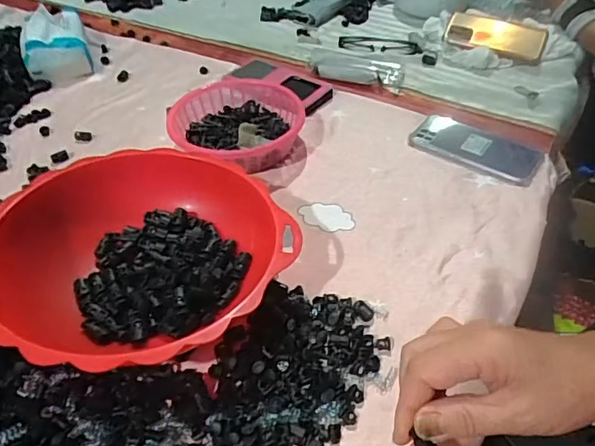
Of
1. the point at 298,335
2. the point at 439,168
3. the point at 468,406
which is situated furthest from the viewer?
the point at 439,168

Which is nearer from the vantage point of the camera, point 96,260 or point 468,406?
point 468,406

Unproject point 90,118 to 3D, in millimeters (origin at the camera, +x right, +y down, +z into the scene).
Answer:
(-294, -149, 715)

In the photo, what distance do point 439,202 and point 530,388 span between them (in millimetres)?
321

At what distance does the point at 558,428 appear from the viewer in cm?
25.8

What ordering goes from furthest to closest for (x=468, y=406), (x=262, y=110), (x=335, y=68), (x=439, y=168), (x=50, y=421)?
(x=335, y=68) > (x=262, y=110) > (x=439, y=168) > (x=50, y=421) > (x=468, y=406)

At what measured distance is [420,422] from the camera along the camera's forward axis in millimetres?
274

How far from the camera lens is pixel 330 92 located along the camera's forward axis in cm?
73.1

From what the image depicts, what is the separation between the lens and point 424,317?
44.1 centimetres

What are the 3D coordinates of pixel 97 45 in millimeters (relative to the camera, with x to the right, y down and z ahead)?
(-350, -313, 883)

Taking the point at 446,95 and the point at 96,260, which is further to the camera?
the point at 446,95

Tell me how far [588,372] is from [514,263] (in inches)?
9.27

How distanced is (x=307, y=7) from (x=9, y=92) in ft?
1.80

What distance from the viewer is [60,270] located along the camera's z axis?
1.475 feet

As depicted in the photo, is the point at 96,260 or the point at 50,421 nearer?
the point at 50,421

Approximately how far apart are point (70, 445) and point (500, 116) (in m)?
0.67

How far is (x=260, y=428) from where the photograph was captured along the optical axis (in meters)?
0.36

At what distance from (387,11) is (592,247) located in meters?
0.69

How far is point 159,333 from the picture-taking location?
0.42 m

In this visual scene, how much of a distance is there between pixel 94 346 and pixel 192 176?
18.2 cm

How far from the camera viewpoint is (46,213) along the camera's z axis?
46.0 centimetres

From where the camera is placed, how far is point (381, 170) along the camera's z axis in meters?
0.60

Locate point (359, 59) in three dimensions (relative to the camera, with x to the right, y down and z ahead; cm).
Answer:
(10.2, -26.6, 78.3)
